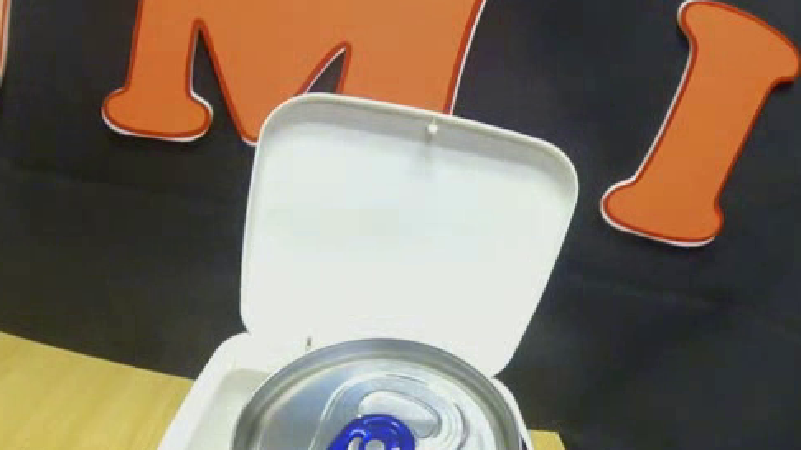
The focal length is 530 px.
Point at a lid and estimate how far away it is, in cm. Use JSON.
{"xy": [412, 203], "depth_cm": 29.6}
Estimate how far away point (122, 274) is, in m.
0.542
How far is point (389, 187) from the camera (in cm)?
29.1
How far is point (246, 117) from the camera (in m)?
0.432
